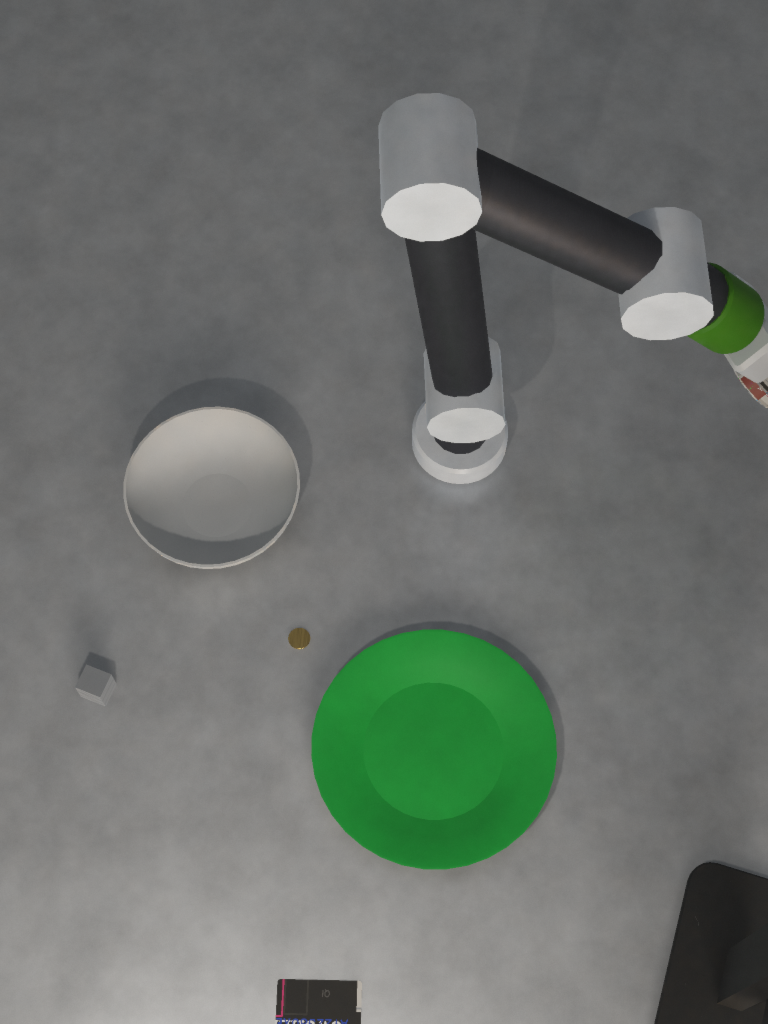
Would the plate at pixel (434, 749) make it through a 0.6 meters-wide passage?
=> Yes
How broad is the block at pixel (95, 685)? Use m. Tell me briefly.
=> 0.04 meters wide.
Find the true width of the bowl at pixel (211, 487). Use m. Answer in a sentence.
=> It measures about 0.20 meters.
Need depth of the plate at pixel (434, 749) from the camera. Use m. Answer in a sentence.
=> It's 1.63 meters away.
